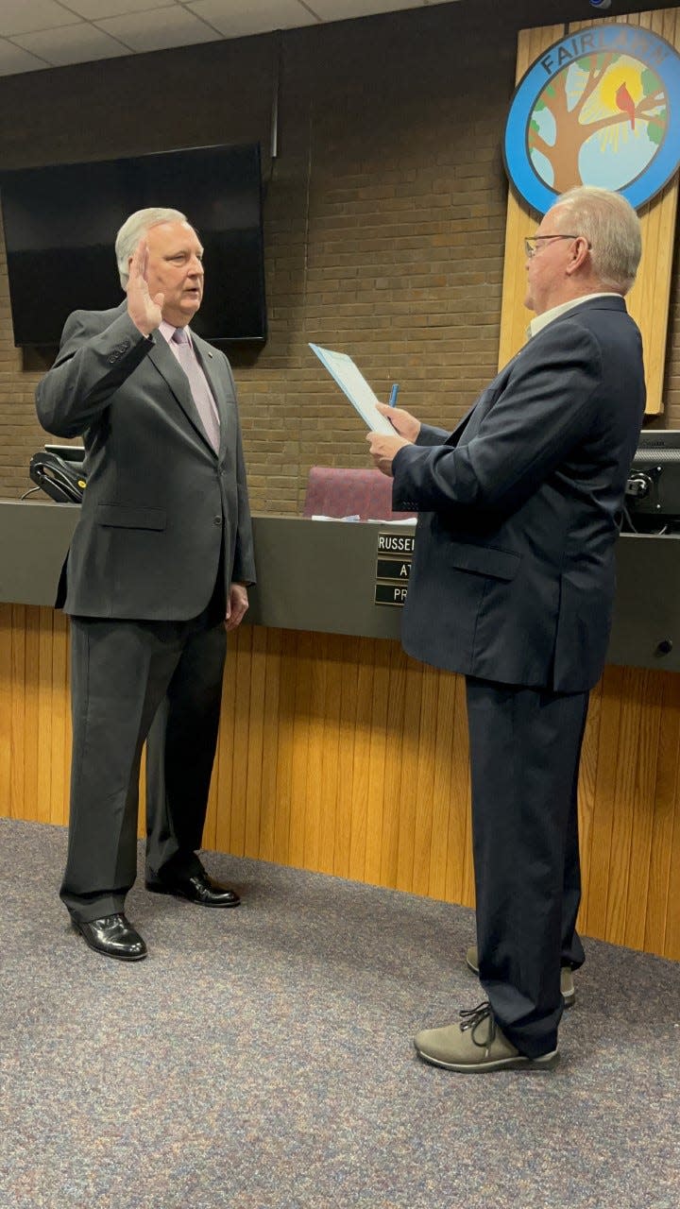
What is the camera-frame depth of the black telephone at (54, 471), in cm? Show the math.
Opposite edges: (57, 444), (57, 503)
Physical size across the line of sight ≈ 16.0 cm
Size in the image = 503 - 444 = 59 px
Focal length ≈ 1010 px
Depth = focal length × physical size / size in the image = 1010 × 16.0 / 59 = 273.9 cm
